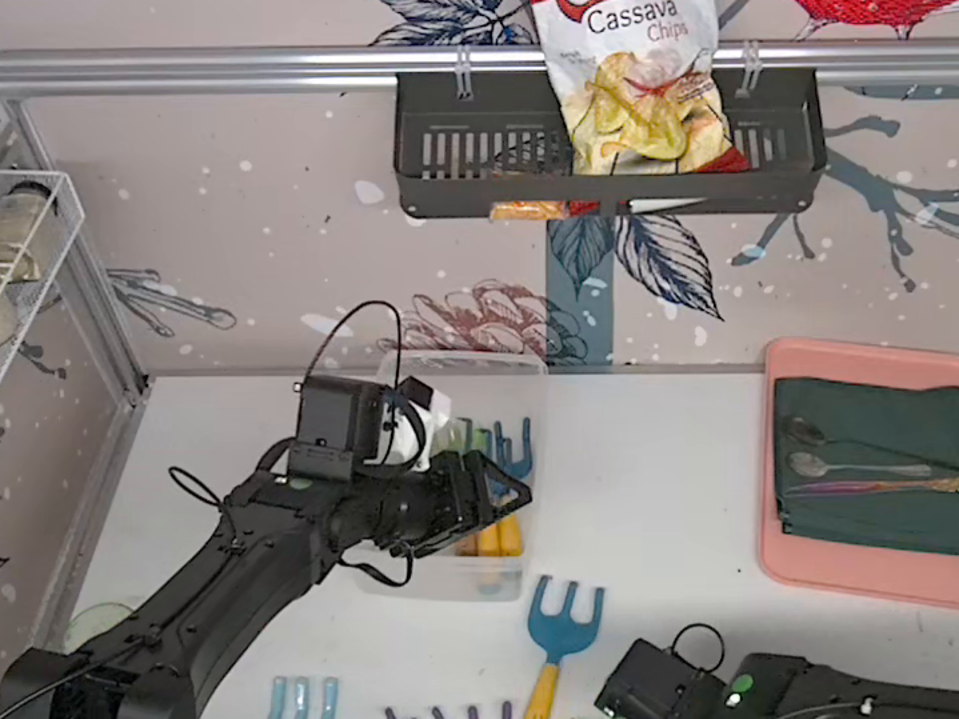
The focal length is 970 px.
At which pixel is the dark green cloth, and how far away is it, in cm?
(860, 464), 113.6 cm
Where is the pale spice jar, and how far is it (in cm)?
(15, 238), 85.8 cm
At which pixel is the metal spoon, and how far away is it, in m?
(804, 462), 1.110 m
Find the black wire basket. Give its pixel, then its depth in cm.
(459, 139), 96.2 cm
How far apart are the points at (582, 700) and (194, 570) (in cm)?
47.3
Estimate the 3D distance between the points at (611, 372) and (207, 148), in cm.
55.5
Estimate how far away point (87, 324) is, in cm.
118.0
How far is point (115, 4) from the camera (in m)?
0.929
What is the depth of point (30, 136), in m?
1.005
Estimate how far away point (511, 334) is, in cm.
125.3
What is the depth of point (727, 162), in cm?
92.9
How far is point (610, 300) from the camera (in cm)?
122.6
